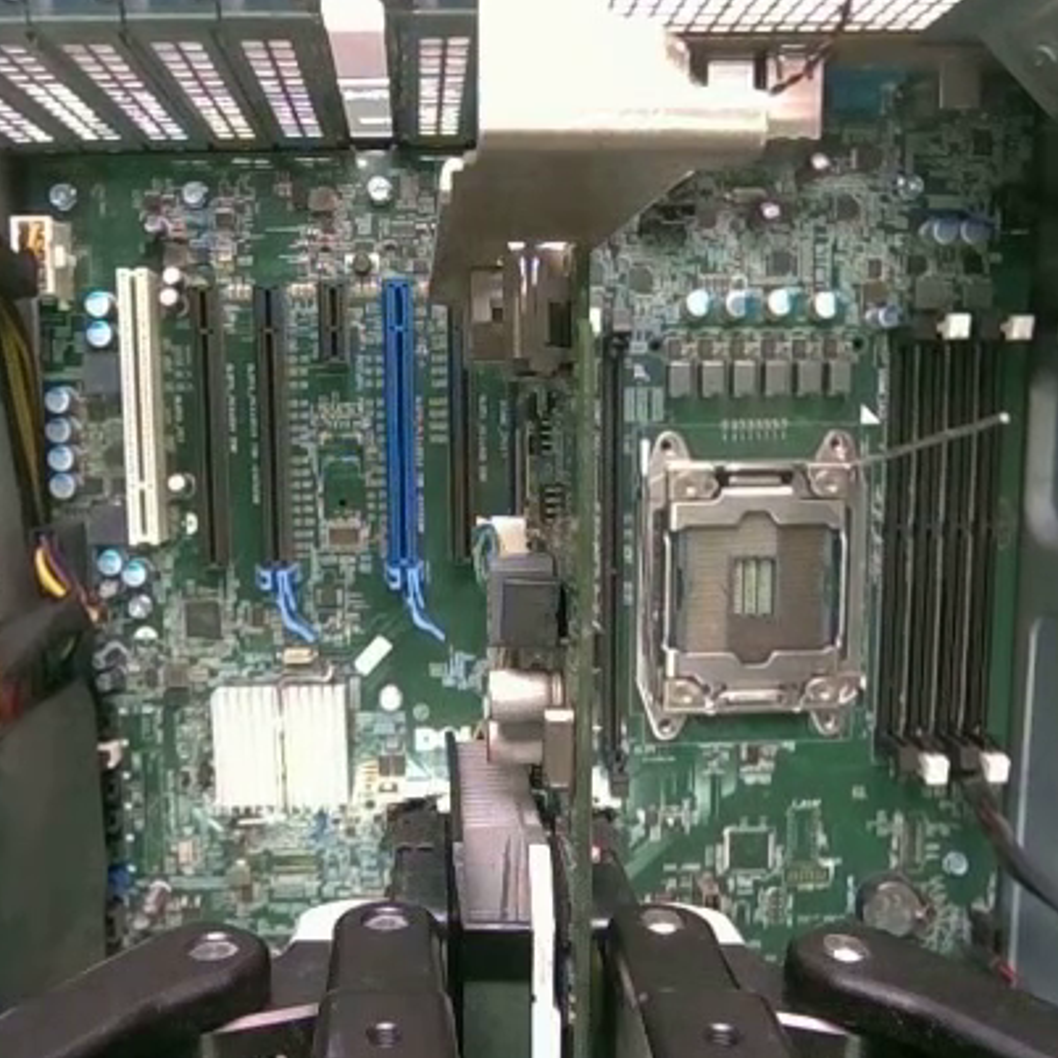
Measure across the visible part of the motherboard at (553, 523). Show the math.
Physical span ≈ 30.4 cm
Opposite edges: (90, 543), (1013, 504)
Span in the image = √((1013 - 90)² + (543 - 504)²) = 924 px
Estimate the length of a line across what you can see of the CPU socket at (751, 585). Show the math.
Physical span ≈ 8.3 cm
Opposite edges: (751, 461), (751, 711)
Span in the image = 711 - 461 = 250 px
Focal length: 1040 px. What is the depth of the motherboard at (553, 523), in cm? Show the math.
Distance from the camera = focal length × physical span / span in the image = 1040 × 30.4 / 924 = 34.2 cm
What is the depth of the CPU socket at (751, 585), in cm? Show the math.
Distance from the camera = focal length × physical span / span in the image = 1040 × 8.3 / 250 = 34.5 cm
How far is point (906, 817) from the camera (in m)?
0.355
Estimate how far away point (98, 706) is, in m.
0.345
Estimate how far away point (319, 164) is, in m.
0.327
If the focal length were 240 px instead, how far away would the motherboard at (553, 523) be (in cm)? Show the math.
Distance from the camera = focal length × physical span / span in the image = 240 × 30.4 / 924 = 7.9 cm
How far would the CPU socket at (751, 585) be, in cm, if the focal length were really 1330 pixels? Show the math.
Distance from the camera = focal length × physical span / span in the image = 1330 × 8.3 / 250 = 44.2 cm
